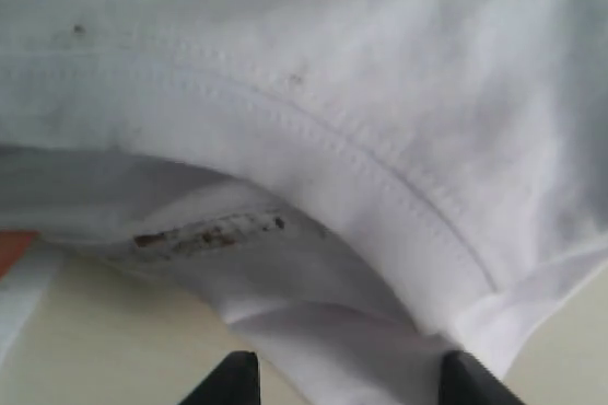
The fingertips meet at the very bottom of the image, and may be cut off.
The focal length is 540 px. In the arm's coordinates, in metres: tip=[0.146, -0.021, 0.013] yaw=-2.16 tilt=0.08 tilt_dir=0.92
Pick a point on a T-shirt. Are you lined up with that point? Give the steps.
T-shirt: at (371, 383)
Where the gripper would land: (359, 347)
Gap right in the picture: about 0.003 m
Gap up in the picture: about -0.011 m
Picture right, in the arm's axes = (cos(yaw), sin(yaw)) = (cos(-2.16), sin(-2.16)) = (-0.556, -0.831)
Picture up, in the arm's axes = (-sin(yaw), cos(yaw)) = (0.831, -0.556)
Move = gap right * picture right + gap up * picture up = 0.003 * (-0.556, -0.831) + (-0.011) * (0.831, -0.556) = (-0.011, 0.004) m
Goal = tip + move = (0.146, -0.021) + (-0.011, 0.004) = (0.135, -0.017) m
Length of the move = sqrt((-0.011)^2 + 0.004^2) = 0.012 m
Lined up (within 0.02 m)? 0.012 < 0.02, so yes
